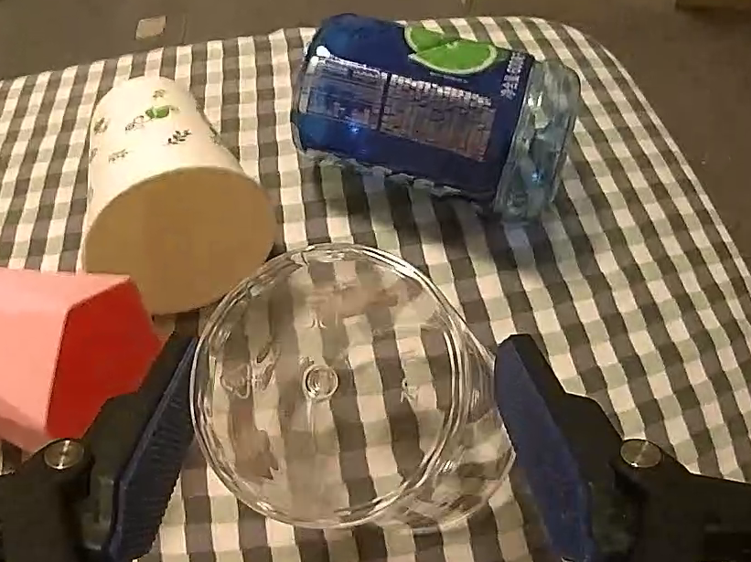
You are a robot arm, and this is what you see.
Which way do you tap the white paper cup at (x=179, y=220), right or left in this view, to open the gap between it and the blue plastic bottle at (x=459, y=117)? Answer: Left
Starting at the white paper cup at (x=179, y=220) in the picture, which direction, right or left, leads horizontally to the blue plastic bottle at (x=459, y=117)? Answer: Right
